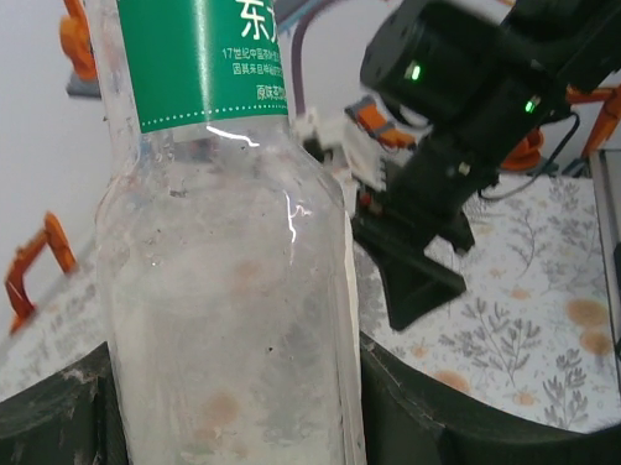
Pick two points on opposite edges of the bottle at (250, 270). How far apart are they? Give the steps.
Physical span: about 5.2 cm
Edges: (98, 281), (351, 263)
Apparent span = sqrt((351 - 98)^2 + (281 - 263)^2) = 254 px
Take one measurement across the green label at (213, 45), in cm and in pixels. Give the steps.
Physical span: about 3.0 cm
Edges: (127, 57), (276, 37)
Apparent span = sqrt((276 - 127)^2 + (57 - 37)^2) = 150 px
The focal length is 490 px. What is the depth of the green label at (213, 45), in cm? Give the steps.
Depth = focal length * physical span / apparent span = 490 * 3.0 / 150 = 9.8 cm
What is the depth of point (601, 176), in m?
0.666
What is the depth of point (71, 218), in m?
0.803
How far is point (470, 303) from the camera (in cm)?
56.0
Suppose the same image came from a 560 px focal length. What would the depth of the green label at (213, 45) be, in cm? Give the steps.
Depth = focal length * physical span / apparent span = 560 * 3.0 / 150 = 11.2 cm
